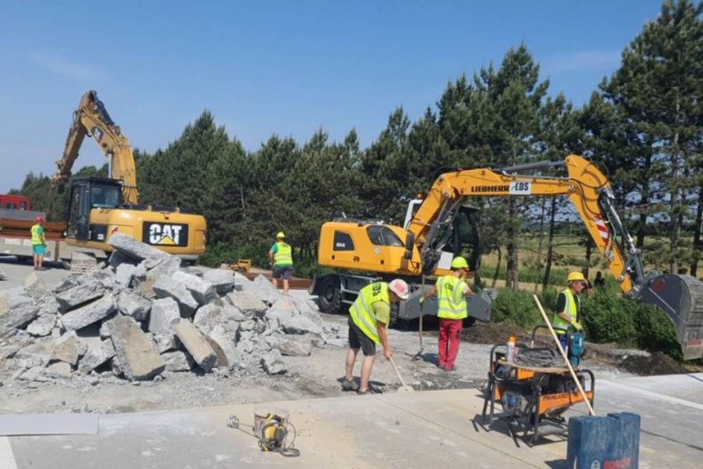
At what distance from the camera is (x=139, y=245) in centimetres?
1353

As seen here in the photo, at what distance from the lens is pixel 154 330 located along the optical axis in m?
9.44

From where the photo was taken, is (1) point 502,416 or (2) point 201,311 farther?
(2) point 201,311

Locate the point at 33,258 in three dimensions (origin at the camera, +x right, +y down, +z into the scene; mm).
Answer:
(-11554, 858, 24422)

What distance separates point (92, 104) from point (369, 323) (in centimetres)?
1716

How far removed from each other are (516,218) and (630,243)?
36.9 feet

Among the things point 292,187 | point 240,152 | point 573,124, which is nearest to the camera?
point 573,124

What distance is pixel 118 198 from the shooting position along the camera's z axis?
790 inches

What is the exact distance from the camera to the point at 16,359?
28.1ft

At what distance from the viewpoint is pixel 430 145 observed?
24844 mm

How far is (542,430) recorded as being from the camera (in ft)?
22.1

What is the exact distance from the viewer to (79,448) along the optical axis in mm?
5652

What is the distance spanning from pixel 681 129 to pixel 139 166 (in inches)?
1671

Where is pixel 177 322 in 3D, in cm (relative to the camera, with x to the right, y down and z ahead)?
(-242, 122, 937)

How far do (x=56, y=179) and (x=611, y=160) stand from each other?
19673 mm

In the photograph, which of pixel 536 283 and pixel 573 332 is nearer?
pixel 573 332

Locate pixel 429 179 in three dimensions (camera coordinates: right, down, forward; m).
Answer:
(2.86, -2.02, 24.84)

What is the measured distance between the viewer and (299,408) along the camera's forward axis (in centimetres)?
739

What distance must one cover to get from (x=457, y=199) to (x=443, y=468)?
31.2 feet

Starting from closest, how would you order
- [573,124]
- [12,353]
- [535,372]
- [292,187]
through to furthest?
[535,372]
[12,353]
[573,124]
[292,187]

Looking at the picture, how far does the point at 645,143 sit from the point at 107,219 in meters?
17.0

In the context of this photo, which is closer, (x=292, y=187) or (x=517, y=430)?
(x=517, y=430)

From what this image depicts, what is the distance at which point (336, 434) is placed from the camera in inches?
259
